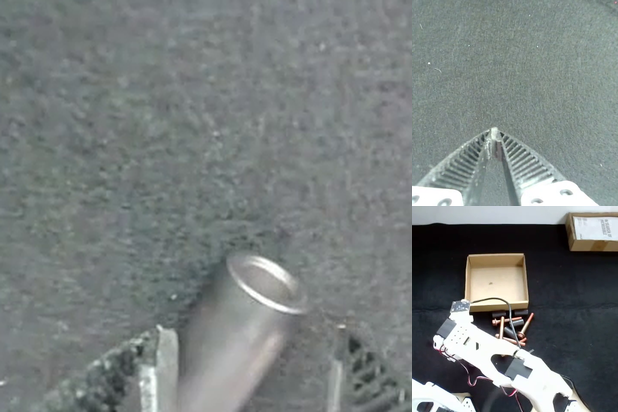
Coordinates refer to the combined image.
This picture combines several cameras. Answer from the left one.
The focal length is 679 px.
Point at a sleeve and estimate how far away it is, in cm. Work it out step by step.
Position in the image: (232, 362)
Edge pixels: (186, 323), (264, 374)
Size in the image = √((264 - 186)² + (374 - 323)²) = 93 px
True size ≈ 1.8 cm
Distance = focal length · true size / size in the image = 679 · 1.8 / 93 = 13.1 cm
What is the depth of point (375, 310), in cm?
14.1
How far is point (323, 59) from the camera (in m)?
0.12
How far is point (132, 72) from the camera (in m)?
0.12
